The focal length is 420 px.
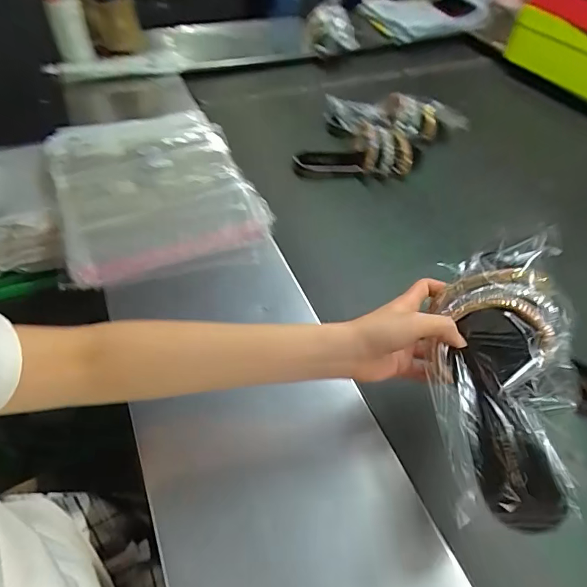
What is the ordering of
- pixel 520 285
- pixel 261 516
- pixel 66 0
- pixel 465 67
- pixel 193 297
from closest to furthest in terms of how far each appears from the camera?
pixel 520 285, pixel 261 516, pixel 193 297, pixel 66 0, pixel 465 67

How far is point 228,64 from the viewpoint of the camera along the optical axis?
3.402 feet

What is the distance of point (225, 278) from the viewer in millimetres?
569

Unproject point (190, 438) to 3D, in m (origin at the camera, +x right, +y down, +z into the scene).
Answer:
(-0.125, 0.177, 0.513)

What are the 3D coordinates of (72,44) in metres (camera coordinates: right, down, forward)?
(-0.519, -0.584, 0.987)

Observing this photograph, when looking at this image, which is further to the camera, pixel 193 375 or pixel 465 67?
pixel 465 67

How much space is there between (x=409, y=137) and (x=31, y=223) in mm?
694

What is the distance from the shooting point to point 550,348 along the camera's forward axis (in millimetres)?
331

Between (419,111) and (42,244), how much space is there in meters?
0.748

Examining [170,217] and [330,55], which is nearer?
[170,217]

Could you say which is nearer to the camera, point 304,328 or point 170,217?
point 304,328

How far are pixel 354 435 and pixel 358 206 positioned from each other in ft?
1.456

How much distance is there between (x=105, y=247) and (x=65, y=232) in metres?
0.062

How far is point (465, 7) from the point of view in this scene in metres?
1.155

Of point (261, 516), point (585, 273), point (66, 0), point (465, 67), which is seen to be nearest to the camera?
point (261, 516)

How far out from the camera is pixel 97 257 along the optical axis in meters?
0.580

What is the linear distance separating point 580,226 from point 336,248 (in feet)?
1.537

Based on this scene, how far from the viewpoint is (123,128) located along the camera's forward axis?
0.796 metres

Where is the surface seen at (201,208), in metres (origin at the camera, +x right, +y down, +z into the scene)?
(-0.137, -0.128, 0.628)

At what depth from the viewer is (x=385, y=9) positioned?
1.247 meters

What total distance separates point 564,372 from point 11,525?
49.2 cm

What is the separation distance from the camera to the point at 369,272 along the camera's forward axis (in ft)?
2.785

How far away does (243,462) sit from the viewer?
51.5 centimetres
